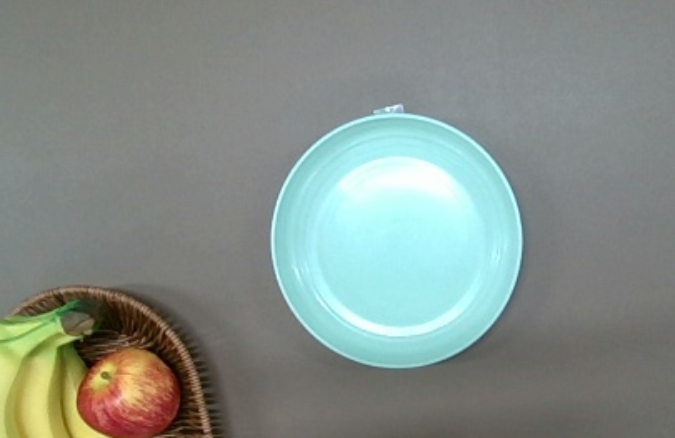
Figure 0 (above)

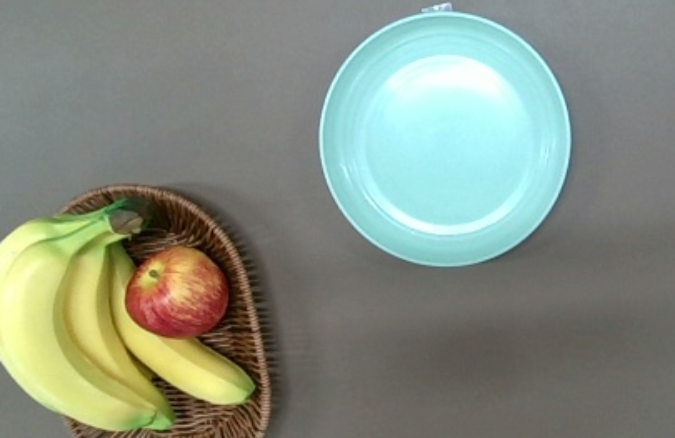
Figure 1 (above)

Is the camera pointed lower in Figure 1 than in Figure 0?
yes
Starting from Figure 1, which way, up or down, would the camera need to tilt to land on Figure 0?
up
